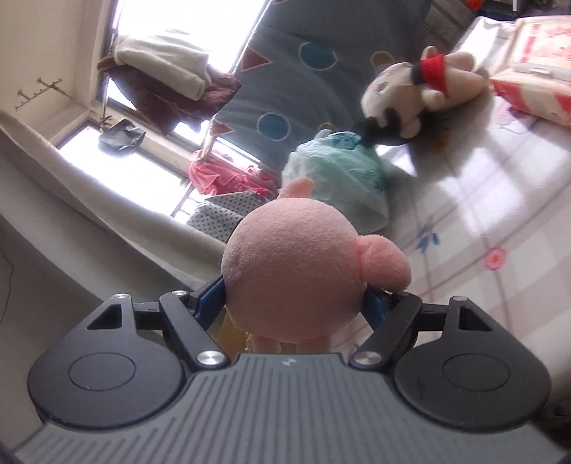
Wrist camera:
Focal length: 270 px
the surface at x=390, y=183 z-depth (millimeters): 414
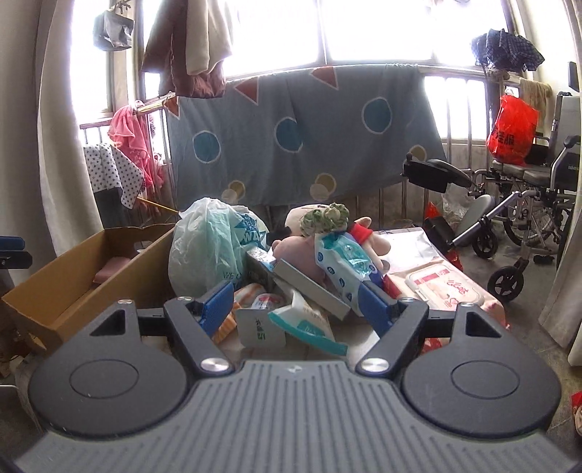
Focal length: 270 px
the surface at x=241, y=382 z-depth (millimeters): 55
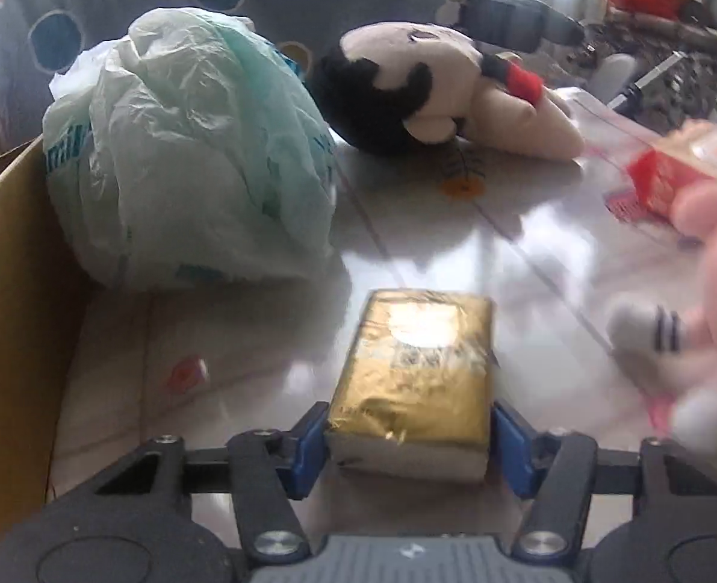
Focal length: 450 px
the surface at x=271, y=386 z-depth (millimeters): 188
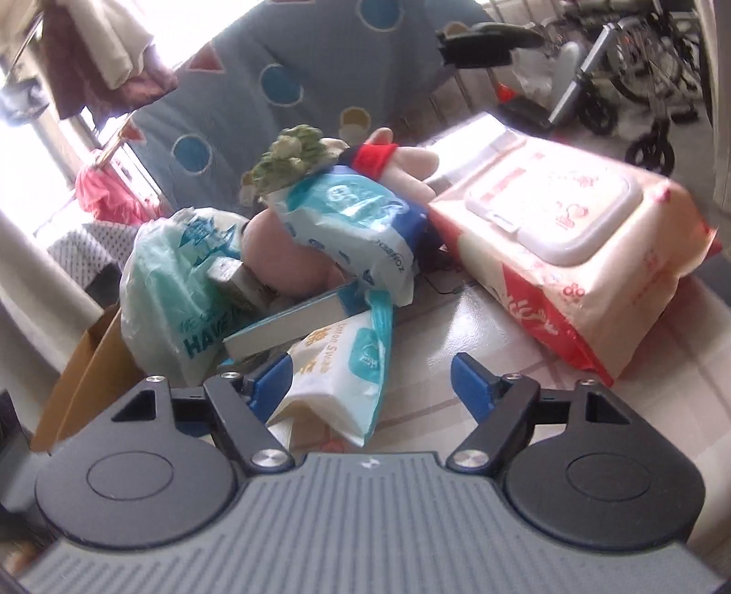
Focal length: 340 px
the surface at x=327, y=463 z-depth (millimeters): 62
